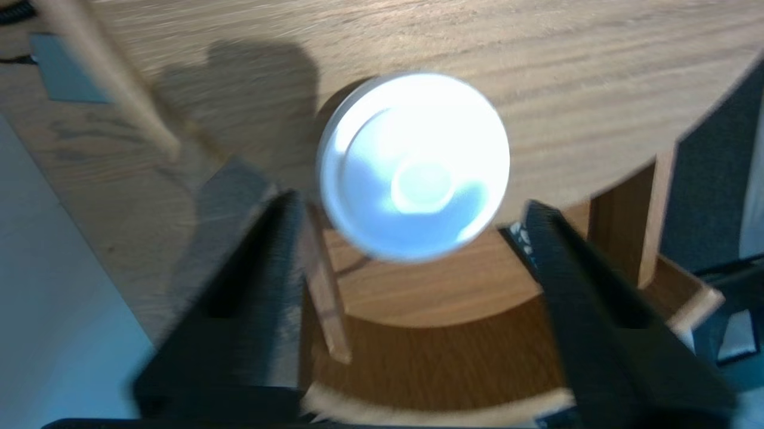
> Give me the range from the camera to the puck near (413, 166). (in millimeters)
Approximately 145 millimeters.
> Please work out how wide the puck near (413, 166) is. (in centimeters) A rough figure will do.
Approximately 7 centimeters.
